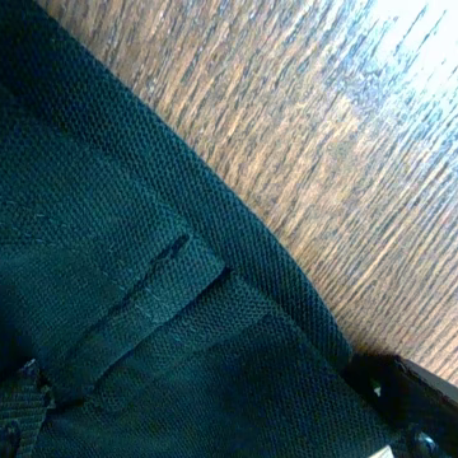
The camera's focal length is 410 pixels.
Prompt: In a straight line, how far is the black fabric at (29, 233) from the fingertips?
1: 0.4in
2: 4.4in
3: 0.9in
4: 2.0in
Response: 4

